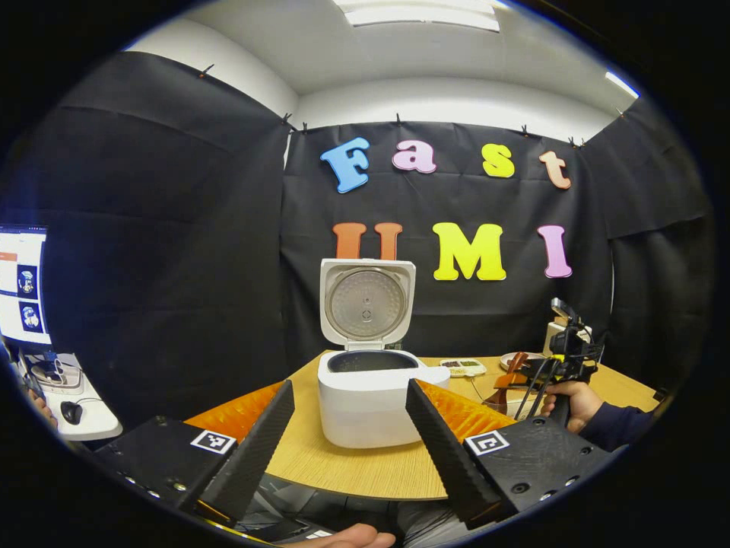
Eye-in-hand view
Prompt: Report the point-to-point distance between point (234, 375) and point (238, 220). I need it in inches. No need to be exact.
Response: about 30 inches

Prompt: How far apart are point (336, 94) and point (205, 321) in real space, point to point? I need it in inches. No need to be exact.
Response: about 93 inches

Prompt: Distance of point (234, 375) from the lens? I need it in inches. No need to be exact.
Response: about 33 inches

